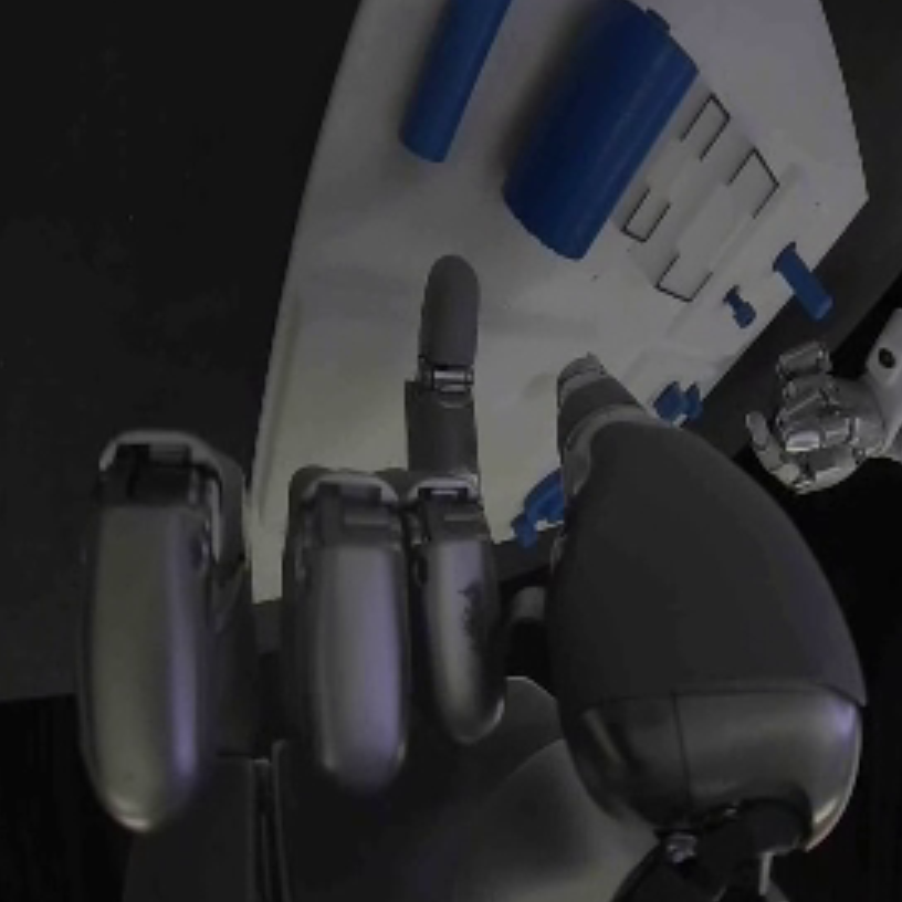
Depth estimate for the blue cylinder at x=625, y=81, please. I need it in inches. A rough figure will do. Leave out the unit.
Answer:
4
